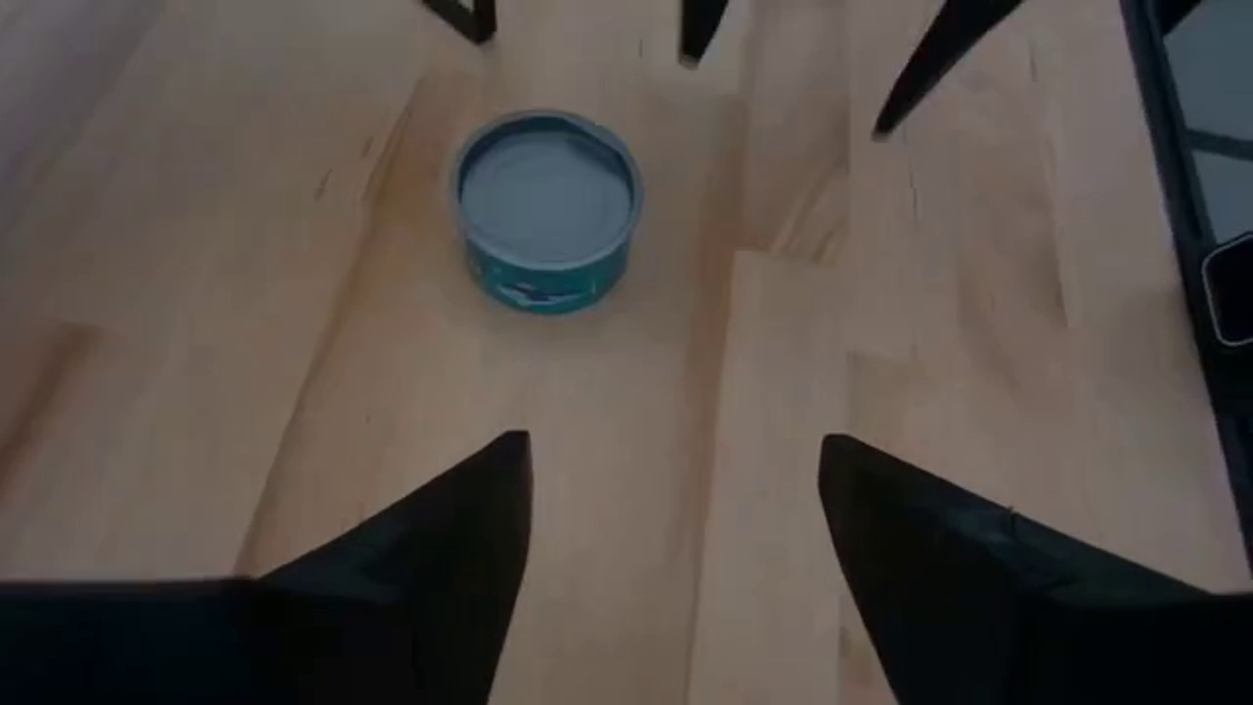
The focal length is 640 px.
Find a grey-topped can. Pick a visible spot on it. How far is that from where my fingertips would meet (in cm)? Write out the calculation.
Where the fingertips would meet: pixel (689, 470), depth ≈ 11.0 cm
Grey-topped can: pixel (545, 173), depth ≈ 21.7 cm
Forward = object depth - fingertip depth = 21.7 - 11.0 = 10.7 cm
Right of the fingertips ≈ -3.9 cm
Down from the fingertips ≈ -8.3 cm
Total distance = √(forward² + right² + down²) = √(10.7² + (-3.9)² + (-8.3)²) = 14.1 cm
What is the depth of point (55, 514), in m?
0.183
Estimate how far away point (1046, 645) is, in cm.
5.9
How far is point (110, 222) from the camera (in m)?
0.221
